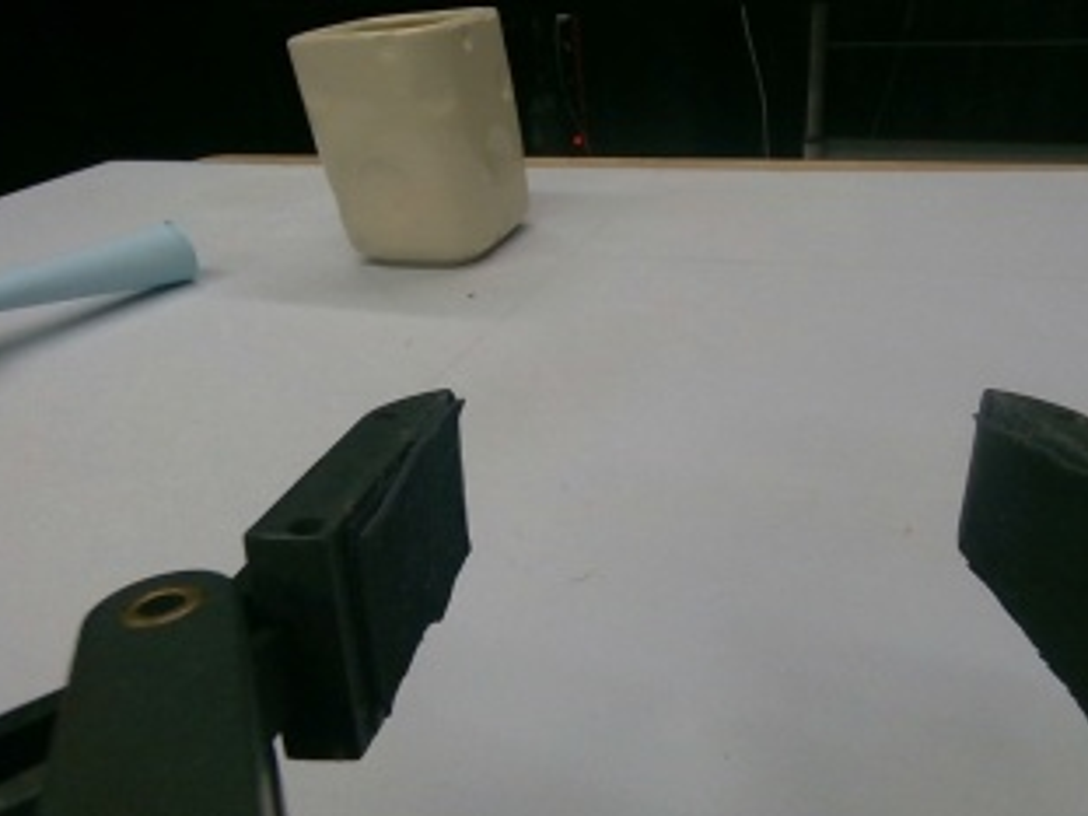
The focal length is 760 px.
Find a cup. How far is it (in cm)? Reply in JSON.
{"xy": [404, 75], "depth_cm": 32.8}
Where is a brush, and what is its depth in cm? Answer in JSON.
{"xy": [145, 260], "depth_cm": 37.3}
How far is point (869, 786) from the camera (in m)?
0.145
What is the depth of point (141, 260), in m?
0.372
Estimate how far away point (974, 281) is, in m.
0.319
